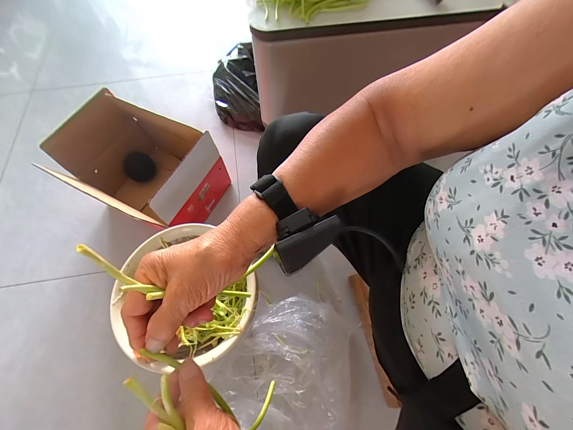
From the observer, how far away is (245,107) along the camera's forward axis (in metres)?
0.904

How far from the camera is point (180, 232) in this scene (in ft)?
1.725

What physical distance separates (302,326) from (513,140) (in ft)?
1.969

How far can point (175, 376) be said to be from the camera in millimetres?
225

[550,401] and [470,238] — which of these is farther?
[470,238]

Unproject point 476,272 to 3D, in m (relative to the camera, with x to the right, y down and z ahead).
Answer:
(0.130, 0.040, 0.177)

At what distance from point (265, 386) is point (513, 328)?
59.7 centimetres

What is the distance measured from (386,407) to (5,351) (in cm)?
95.3

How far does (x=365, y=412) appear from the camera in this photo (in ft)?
1.923

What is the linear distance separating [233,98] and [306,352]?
2.753 ft

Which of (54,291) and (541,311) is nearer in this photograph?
(541,311)

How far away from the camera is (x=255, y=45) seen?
1.779ft

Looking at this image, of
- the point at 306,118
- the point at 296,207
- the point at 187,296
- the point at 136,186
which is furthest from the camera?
the point at 136,186

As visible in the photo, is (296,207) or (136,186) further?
(136,186)

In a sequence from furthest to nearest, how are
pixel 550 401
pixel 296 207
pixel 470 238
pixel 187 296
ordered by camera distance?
pixel 296 207, pixel 187 296, pixel 470 238, pixel 550 401

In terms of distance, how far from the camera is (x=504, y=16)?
0.603 ft

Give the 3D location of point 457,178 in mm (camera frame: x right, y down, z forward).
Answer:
(136, -29, 204)

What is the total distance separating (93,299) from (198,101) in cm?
76.6

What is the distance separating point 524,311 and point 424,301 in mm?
105

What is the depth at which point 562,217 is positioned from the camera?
0.471 feet

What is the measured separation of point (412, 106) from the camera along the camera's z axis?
9.48 inches

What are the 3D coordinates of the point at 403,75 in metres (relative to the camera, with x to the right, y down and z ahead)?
(0.116, -0.138, 0.254)

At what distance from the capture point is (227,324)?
460 millimetres
